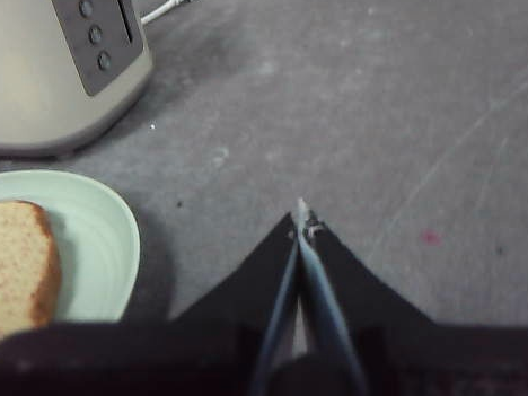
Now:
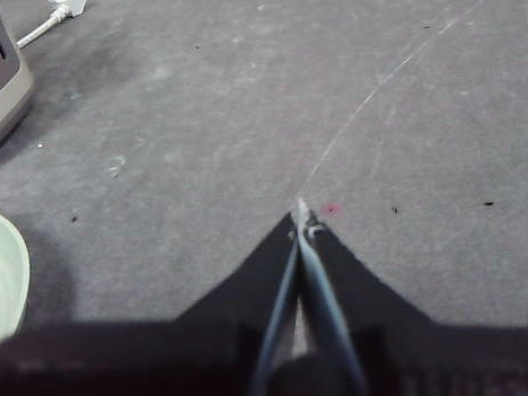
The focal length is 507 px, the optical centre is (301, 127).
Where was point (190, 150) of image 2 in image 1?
[290, 152]
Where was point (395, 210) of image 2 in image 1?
[500, 251]
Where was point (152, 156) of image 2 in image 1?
[255, 153]
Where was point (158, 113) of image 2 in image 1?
[263, 109]
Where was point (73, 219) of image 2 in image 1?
[178, 204]
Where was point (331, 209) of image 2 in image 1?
[429, 238]
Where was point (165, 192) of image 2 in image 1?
[264, 191]
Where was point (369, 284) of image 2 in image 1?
on the gripper
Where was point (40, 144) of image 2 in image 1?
[152, 126]
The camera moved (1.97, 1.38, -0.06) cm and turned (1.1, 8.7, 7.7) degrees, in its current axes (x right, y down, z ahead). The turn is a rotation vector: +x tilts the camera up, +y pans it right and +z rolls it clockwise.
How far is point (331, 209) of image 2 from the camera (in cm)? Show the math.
Same point in image 1: (429, 238)
Lens distortion: small
Without the rotation = (429, 238) rotated by (-1.1, -8.7, -7.7) degrees = (364, 232)
Disparity in x = 364 - 331 = 33 px
Pixels from centre = 364 - 301 = 63 px
Depth = (focal length · move right - pixels from centre · move ahead) / disparity = (507 · 1.97 - 63 · (-0.06)) / 33 = (998.79 - (-3.78)) / 33 = 1002.57 / 33 = 30.4 cm
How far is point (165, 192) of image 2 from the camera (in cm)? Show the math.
Same point in image 1: (264, 191)
Lens distortion: small
Without the rotation = (264, 191) rotated by (-1.1, -8.7, -7.7) degrees = (195, 212)
Disparity in x = 195 - 165 = 30 px
Pixels from centre = 195 - 301 = -106 px
Depth = (focal length · move right - pixels from centre · move ahead) / disparity = (507 · 1.97 - (-106) · (-0.06)) / 30 = (998.79 - 6.36) / 30 = 992.43 / 30 = 33.1 cm
